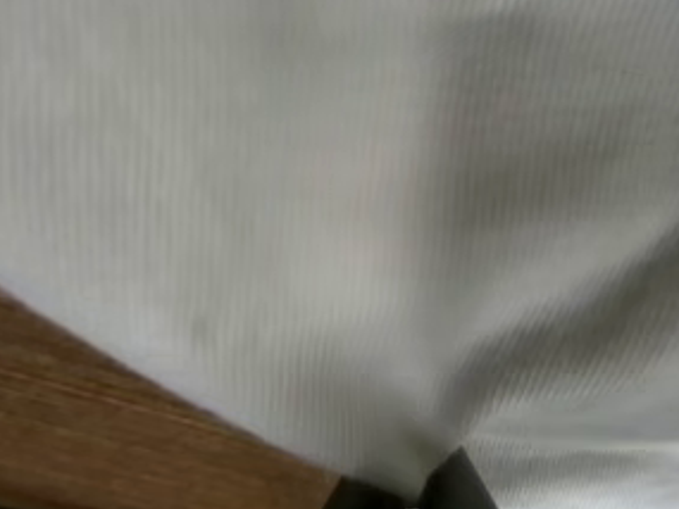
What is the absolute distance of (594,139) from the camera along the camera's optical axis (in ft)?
0.24

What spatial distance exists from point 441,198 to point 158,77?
30 millimetres

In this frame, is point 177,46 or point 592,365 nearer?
point 177,46

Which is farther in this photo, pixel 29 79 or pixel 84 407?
pixel 84 407

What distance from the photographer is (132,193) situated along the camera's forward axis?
78mm

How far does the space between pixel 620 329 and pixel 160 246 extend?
0.06 metres

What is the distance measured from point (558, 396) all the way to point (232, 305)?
1.77 inches

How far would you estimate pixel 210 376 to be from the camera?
0.10 m

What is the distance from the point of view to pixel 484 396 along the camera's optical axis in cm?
10.1

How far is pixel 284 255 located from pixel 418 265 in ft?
0.05

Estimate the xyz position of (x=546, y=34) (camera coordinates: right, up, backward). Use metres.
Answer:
(0.019, 0.020, -0.066)

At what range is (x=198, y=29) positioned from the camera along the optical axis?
67mm

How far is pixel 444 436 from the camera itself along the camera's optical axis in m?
0.10

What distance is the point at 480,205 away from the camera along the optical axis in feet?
0.26

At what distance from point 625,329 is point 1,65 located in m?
0.07

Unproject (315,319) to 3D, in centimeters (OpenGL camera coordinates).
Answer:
(-0.2, -0.7, -9.1)

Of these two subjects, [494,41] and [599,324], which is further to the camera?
[599,324]

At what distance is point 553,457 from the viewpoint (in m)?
0.11

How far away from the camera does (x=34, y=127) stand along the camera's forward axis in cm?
7.3

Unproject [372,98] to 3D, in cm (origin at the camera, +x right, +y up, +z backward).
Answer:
(0.3, 1.5, -7.2)
